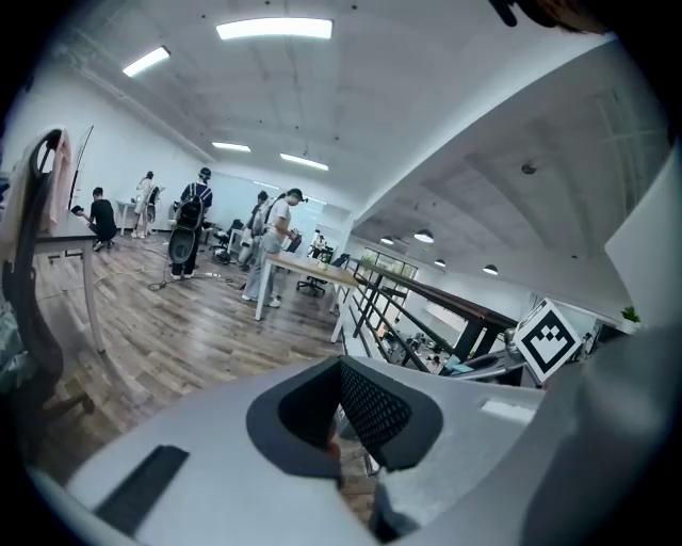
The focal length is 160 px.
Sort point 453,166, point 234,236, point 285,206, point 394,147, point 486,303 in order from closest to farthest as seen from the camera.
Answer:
point 285,206
point 453,166
point 394,147
point 234,236
point 486,303

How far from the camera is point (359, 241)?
24.462 feet

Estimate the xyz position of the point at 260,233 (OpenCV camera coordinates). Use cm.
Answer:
(-103.3, -53.6, 194.2)

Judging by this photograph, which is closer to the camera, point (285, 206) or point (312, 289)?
point (285, 206)

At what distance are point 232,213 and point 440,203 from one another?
625.9cm

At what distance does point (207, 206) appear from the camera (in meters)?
1.753

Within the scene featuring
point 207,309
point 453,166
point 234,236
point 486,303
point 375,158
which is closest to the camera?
point 207,309

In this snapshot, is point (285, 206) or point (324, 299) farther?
point (324, 299)

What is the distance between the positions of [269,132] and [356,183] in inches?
117.06

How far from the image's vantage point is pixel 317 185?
4558 mm

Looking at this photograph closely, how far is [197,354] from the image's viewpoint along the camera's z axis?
89.4 cm

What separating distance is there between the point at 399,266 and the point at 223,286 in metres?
7.029

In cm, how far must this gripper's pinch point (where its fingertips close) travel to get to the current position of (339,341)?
191.1

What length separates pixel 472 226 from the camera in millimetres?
4321

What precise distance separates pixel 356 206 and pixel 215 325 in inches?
184.74

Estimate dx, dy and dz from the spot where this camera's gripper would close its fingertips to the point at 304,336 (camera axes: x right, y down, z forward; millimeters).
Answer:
(-411, 652, 1619)

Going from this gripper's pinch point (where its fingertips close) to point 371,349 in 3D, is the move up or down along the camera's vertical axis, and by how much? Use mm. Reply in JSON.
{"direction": "down", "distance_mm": 686}

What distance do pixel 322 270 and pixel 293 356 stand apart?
932 mm

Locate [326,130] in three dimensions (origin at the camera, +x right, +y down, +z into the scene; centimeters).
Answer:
(-31.2, -337.4, 304.1)

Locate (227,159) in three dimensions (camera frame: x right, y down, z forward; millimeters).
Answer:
(-3714, -3797, 4014)

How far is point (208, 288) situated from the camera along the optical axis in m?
1.861

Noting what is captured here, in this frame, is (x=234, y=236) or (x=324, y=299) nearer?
(x=324, y=299)

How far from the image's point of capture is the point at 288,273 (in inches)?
167.33

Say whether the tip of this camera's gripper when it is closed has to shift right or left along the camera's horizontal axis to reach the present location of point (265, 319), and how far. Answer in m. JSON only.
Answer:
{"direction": "left", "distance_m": 0.880}

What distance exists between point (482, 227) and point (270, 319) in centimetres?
623.4

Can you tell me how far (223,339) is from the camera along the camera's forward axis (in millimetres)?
1170

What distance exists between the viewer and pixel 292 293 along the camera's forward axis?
2908 millimetres
